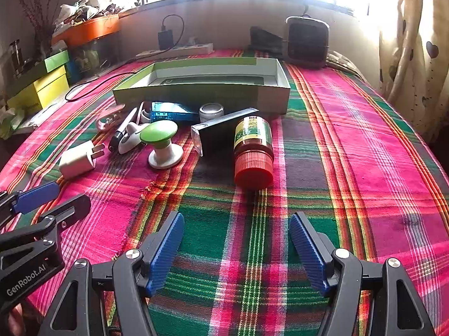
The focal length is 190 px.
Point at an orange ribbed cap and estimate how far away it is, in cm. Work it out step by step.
Position in the image: (253, 165)
Edge pixels: (253, 150), (253, 189)
Apparent size = 189 - 150 = 39 px
True size ≈ 2.8 cm
Distance = focal length * true size / apparent size = 190 * 2.8 / 39 = 13.6 cm
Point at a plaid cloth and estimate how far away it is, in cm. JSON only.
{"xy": [237, 297], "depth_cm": 8.9}
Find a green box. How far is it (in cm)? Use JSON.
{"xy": [230, 77], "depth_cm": 31.8}
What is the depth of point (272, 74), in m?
0.324
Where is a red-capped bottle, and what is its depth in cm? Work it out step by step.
Position in the image: (253, 146)
Edge pixels: (234, 153), (273, 152)
Apparent size = sqrt((273 - 234)^2 + (153 - 152)^2) = 39 px
True size ≈ 2.8 cm
Distance = focal length * true size / apparent size = 190 * 2.8 / 39 = 13.6 cm
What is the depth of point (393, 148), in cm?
18.4
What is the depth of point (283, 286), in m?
0.093
